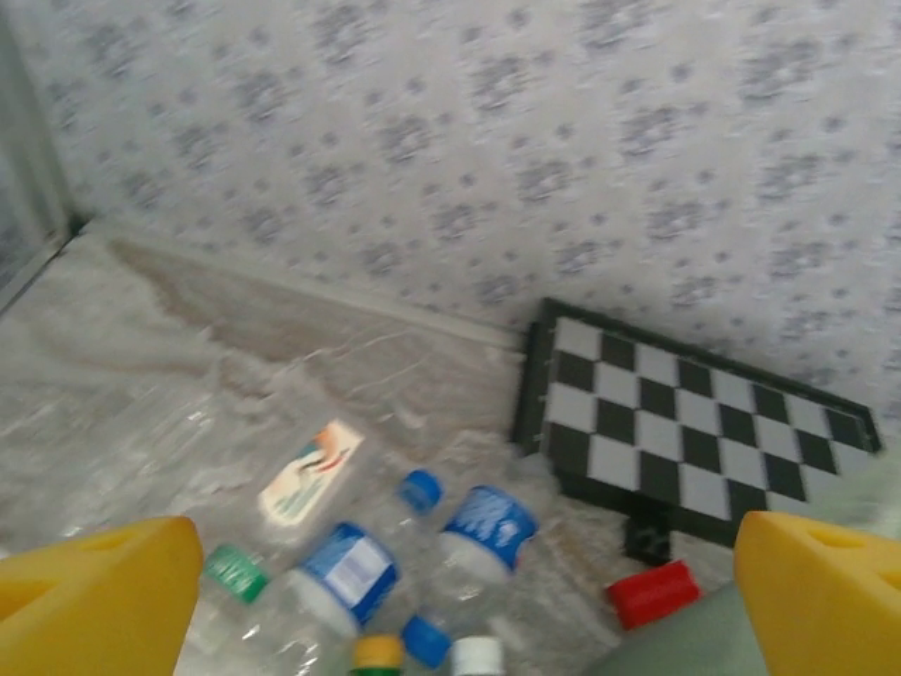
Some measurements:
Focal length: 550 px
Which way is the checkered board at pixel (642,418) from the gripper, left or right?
Going by the photo, right.
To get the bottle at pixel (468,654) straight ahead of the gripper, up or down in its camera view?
Shift down, then it points at the bottle at pixel (468,654).
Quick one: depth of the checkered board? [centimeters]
Around 48.0 cm.
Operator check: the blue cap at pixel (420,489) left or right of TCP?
The blue cap at pixel (420,489)? left.
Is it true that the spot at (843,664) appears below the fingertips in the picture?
Yes.
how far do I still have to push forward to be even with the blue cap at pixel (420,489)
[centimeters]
24.0 cm.
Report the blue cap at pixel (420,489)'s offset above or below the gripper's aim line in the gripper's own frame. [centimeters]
The gripper's vertical error to the blue cap at pixel (420,489), expressed in its own frame, is 19.5 cm down.
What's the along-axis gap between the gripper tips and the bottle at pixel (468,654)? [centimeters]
14.9 cm or so.
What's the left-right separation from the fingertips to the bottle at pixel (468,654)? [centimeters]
0.3 cm right, approximately.
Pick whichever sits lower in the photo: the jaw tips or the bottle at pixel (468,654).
In the photo, the bottle at pixel (468,654) appears lower than the jaw tips.
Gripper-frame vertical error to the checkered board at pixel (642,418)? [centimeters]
The TCP, moving up or down in the gripper's own frame to center on the checkered board at pixel (642,418), needs to go 19.8 cm down.
